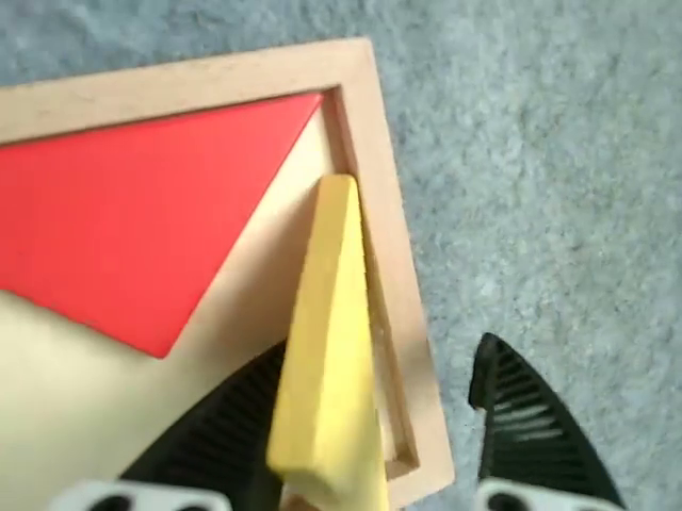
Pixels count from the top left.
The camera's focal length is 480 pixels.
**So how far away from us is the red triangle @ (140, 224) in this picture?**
0.098 metres.

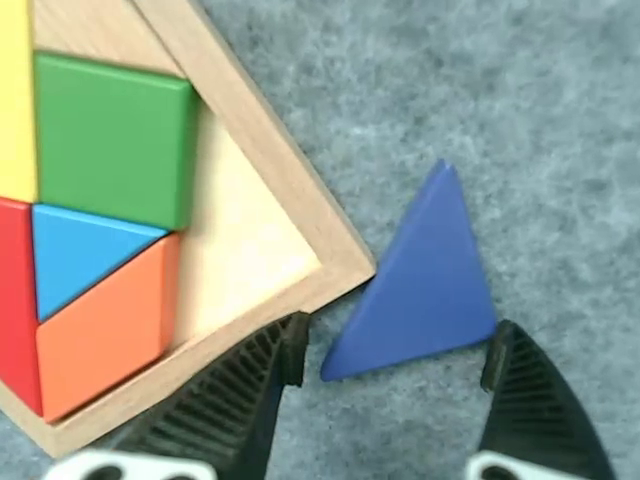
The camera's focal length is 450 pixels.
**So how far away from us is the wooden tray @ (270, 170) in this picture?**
0.098 metres.

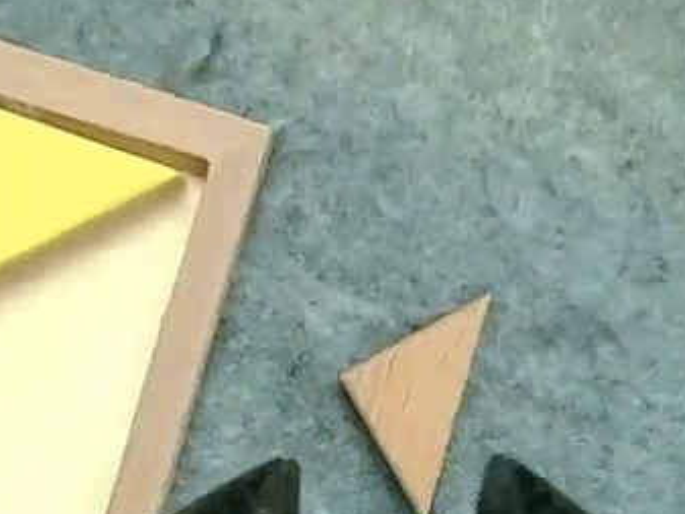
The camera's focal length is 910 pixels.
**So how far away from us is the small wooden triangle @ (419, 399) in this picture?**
0.178 metres.

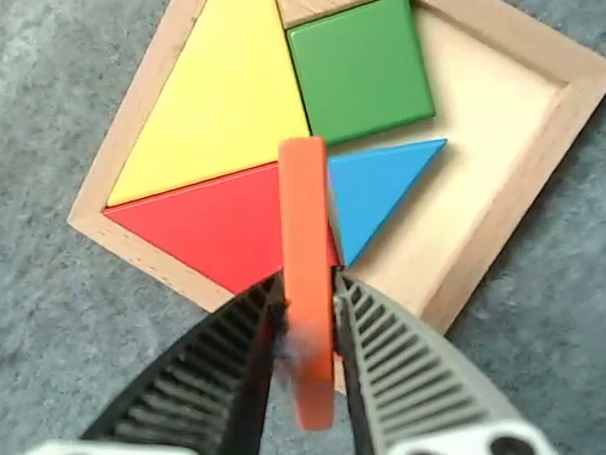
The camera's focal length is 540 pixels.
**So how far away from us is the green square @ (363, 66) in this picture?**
0.151 metres.

